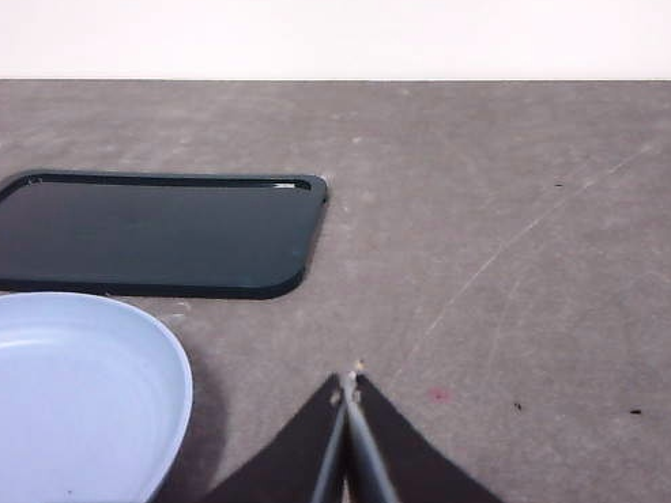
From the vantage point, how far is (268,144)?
1.905ft

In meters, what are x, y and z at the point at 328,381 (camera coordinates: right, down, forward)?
(-0.001, 0.027, 0.125)

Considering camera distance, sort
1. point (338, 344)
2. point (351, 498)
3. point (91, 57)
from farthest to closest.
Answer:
point (91, 57)
point (338, 344)
point (351, 498)

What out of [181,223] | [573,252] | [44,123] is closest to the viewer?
[573,252]

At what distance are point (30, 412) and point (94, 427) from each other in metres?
0.037

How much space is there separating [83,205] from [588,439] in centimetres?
38.7

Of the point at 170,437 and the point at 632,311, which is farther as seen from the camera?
the point at 632,311

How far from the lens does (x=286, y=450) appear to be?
93 millimetres

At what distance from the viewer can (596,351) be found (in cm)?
31.7

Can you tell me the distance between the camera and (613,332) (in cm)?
32.9

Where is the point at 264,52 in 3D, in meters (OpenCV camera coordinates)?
(-0.084, -0.237, 0.742)

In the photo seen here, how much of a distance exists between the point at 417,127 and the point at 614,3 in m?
0.272

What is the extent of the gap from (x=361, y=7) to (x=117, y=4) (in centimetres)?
28.5

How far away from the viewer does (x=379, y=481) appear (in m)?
0.087

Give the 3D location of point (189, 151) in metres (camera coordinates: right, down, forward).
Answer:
(-0.134, -0.092, 0.570)

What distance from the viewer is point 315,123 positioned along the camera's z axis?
62.4 cm

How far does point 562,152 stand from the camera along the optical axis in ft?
1.760

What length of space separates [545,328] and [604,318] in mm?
35

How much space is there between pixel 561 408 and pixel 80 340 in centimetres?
24.8

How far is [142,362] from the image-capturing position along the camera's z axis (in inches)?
12.37

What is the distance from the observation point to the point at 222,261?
400 millimetres

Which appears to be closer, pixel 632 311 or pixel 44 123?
pixel 632 311

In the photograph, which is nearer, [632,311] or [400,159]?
[632,311]
